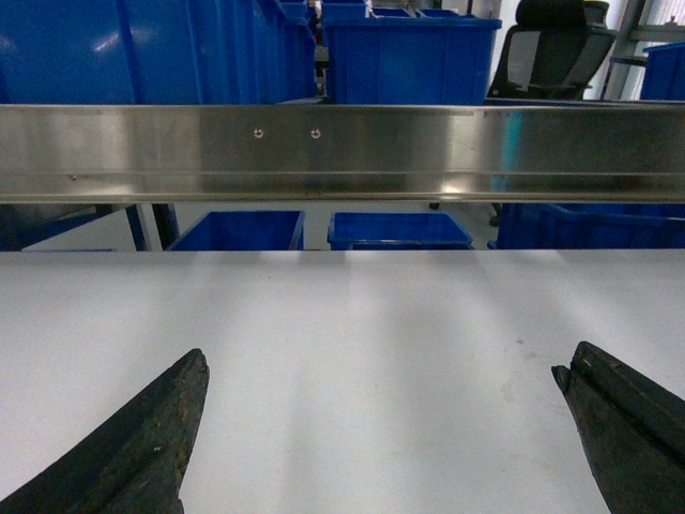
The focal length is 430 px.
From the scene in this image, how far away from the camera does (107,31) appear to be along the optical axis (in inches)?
15.45

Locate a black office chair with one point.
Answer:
(551, 55)

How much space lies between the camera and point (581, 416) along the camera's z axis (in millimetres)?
94

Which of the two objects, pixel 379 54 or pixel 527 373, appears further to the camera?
pixel 379 54

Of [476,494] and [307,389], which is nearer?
[476,494]

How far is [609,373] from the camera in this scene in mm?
87

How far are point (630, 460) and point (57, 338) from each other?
0.454 metres

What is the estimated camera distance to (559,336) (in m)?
0.411

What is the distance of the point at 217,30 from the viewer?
39.5 centimetres

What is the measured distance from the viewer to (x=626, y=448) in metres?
0.083

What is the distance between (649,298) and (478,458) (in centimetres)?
30.6

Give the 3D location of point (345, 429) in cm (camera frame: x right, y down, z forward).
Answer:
(-0.6, 11.6, 31.5)

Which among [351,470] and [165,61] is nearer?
[351,470]

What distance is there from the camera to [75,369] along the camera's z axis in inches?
14.33

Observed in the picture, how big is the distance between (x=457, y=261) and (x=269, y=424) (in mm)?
307

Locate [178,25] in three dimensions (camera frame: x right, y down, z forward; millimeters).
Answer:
(-158, -222, 390)

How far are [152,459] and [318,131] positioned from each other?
1.284ft

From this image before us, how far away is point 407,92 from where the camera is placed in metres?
0.907
